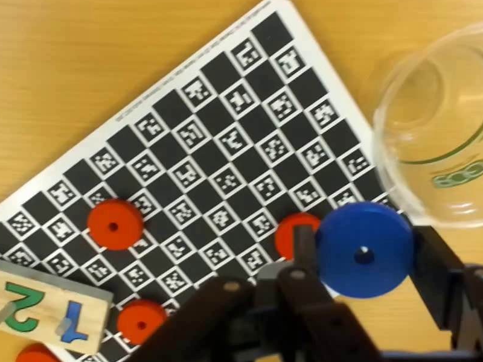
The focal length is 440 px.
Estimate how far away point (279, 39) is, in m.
0.28
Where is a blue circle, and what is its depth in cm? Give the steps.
Pixel: (360, 220)
Opposite edges: (364, 201), (364, 298)
Size in the image = 298 - 201 = 97 px
True size: about 3.7 cm
Distance = focal length * true size / size in the image = 440 * 3.7 / 97 = 16.8 cm
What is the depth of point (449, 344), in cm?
38.6
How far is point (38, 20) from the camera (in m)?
0.28
